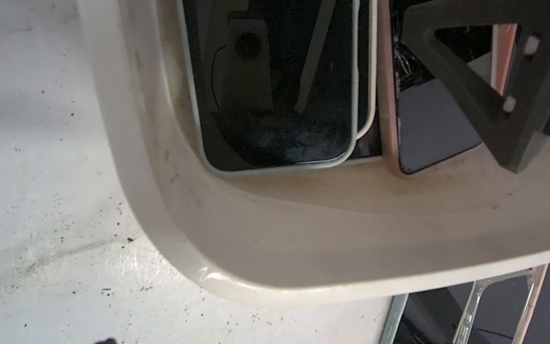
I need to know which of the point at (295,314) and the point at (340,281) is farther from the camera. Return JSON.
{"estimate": "point at (295,314)"}

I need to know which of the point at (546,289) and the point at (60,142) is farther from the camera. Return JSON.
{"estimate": "point at (546,289)"}

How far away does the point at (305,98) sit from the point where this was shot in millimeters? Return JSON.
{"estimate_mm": 151}

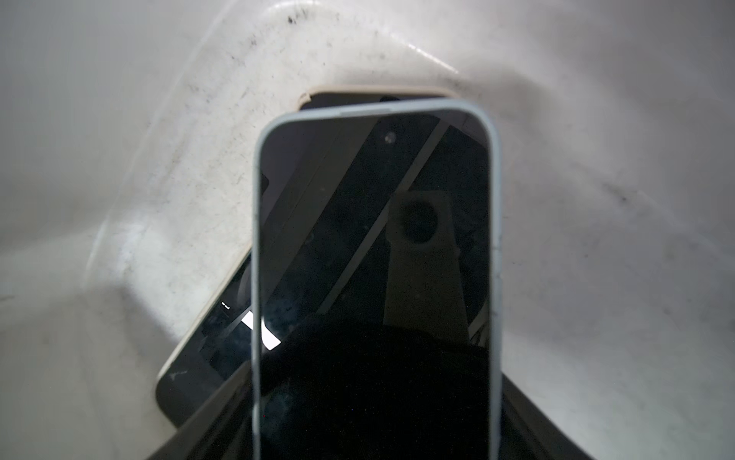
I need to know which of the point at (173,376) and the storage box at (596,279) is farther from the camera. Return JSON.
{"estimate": "point at (173,376)"}

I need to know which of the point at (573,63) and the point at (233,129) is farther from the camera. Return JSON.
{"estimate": "point at (233,129)"}

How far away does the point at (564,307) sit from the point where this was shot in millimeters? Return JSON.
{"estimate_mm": 116}

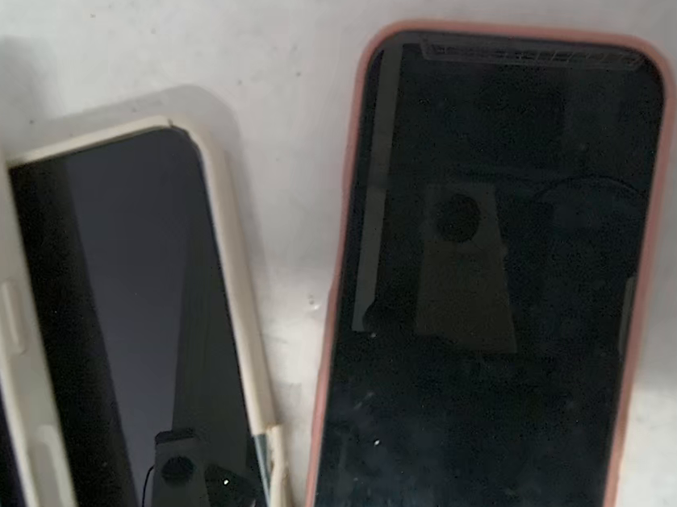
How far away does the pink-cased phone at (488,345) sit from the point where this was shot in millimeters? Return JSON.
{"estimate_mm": 131}

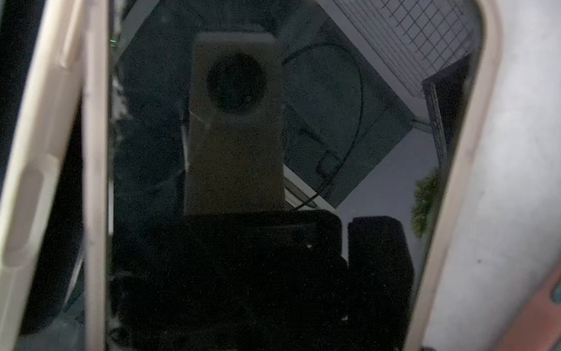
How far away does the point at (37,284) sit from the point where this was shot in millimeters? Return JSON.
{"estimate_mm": 85}

